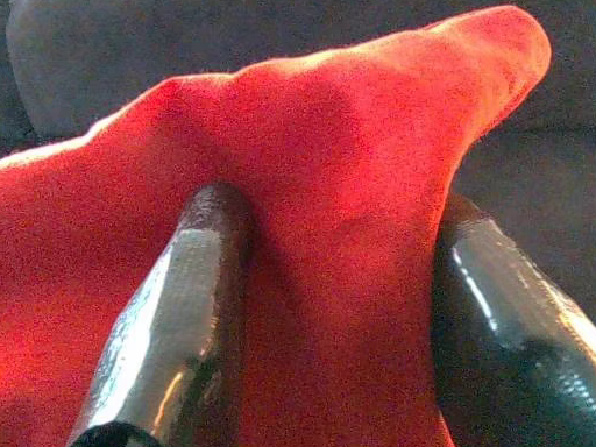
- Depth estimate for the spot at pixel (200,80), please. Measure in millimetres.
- 91 millimetres or so.
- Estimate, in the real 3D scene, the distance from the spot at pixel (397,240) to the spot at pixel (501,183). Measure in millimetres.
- 276 millimetres or so.
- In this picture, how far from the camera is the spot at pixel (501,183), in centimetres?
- About 32 centimetres.
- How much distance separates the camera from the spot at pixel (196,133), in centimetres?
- 9 centimetres, roughly.
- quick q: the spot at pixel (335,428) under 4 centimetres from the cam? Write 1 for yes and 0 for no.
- 0
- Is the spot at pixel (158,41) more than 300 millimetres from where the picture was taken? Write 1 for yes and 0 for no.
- 1
